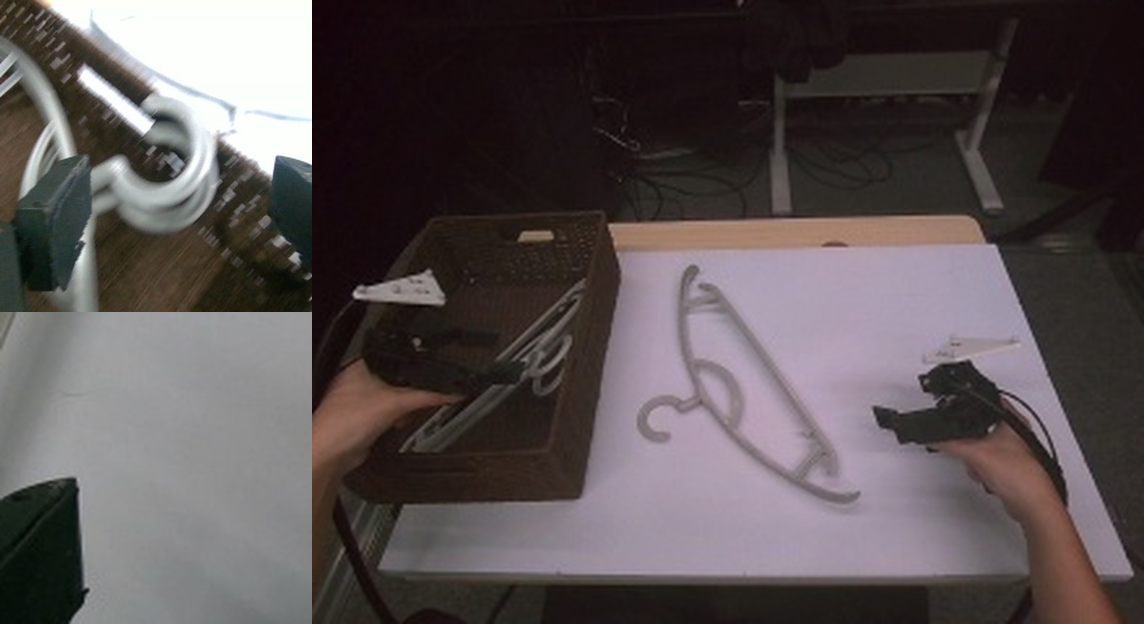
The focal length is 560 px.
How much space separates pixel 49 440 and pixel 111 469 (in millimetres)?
23

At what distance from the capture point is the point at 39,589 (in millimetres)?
82

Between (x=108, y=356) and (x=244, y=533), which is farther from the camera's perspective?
(x=108, y=356)

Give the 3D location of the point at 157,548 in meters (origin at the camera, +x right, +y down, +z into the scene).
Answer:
(0.001, 0.022, 0.155)

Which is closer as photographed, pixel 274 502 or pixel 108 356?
pixel 274 502

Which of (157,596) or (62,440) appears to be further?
(62,440)

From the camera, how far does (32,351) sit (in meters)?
0.199

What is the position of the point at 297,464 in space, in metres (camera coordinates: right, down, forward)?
(0.041, -0.001, 0.157)

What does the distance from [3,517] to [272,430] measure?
3.92 inches

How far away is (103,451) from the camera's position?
0.174 m

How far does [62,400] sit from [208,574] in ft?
0.252

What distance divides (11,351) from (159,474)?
7.5cm

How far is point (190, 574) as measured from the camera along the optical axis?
149 mm

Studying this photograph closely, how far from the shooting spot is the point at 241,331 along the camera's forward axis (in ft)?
0.606

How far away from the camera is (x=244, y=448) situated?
0.163 metres

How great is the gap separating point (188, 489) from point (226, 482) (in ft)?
0.037

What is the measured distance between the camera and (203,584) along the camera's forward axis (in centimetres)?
14.7

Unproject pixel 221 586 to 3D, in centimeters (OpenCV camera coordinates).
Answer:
(1.7, 3.1, 14.5)

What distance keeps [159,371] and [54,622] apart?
11.2 centimetres

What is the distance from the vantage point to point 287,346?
0.178m

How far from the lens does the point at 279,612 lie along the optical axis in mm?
138
